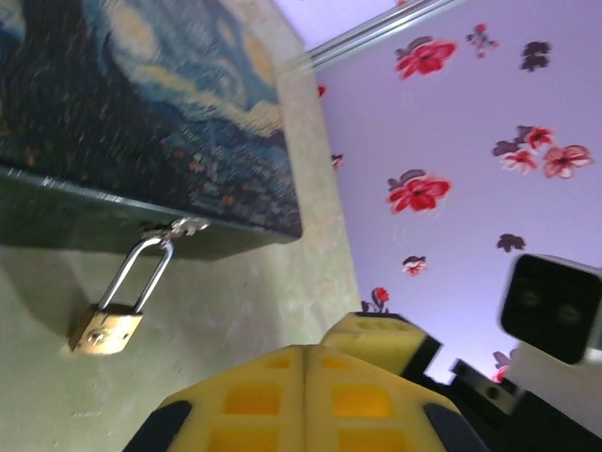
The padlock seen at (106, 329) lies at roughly 19 cm from the camera.
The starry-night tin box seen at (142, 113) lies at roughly 17 cm from the camera.
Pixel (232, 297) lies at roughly 33 cm from the camera.
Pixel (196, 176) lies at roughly 19 cm from the camera.
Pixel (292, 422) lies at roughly 6 cm from the camera.
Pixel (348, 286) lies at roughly 62 cm from the camera.
